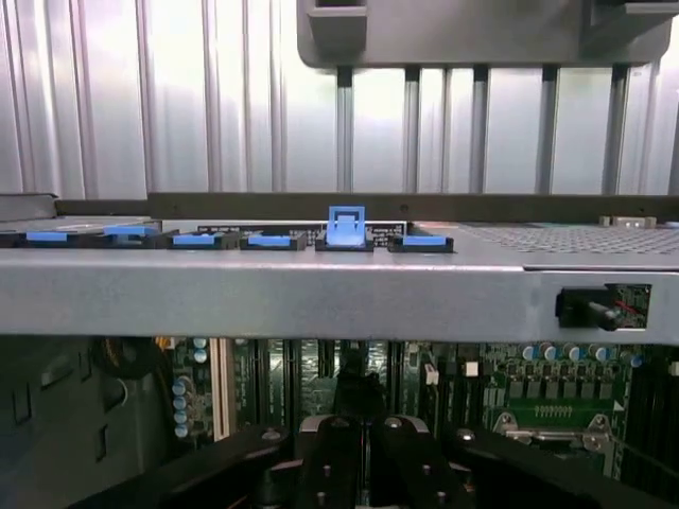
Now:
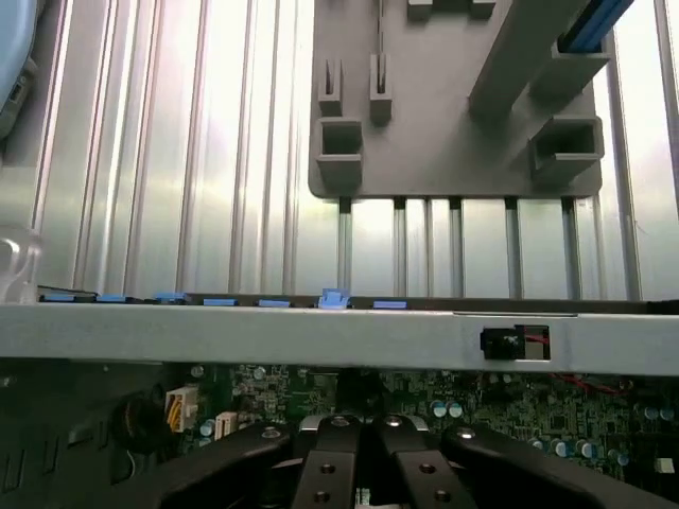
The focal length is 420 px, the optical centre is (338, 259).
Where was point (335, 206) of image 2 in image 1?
[332, 78]
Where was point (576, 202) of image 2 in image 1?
[631, 70]
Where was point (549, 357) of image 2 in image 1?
[644, 325]
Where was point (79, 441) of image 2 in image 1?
[55, 380]
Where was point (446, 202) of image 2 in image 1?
[469, 71]
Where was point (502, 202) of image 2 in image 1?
[539, 71]
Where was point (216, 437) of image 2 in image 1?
[212, 350]
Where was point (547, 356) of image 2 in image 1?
[643, 324]
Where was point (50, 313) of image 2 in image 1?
out of view
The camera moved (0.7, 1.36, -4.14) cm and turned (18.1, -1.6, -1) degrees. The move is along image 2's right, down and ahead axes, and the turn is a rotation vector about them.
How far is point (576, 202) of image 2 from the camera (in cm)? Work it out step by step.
Same point in image 1: (631, 70)
Lens distortion: small
With the camera's turn undone = (631, 70) rotated by (-18.1, 1.6, 1) degrees = (626, 217)
Shift in x = 626 - 576 = 50 px
Pixels from centre = 626 - 338 = 288 px
Depth = (focal length · move right - pixels from centre · move ahead) / shift = (420 · 0.7 - 288 · (-4.14)) / 50 = (294 - (-1192.32)) / 50 = 1486.32 / 50 = 29.7 cm
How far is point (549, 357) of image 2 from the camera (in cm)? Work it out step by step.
Same point in image 1: (644, 325)
Lens distortion: small
With the camera's turn undone = (644, 325) rotated by (-18.1, 1.6, 1) degrees = (696, 483)
Shift in x = 696 - 549 = 147 px
Pixels from centre = 696 - 338 = 358 px
Depth = (focal length · move right - pixels from centre · move ahead) / shift = (420 · 0.7 - 358 · (-4.14)) / 147 = (294 - (-1482.12)) / 147 = 1776.12 / 147 = 12.1 cm
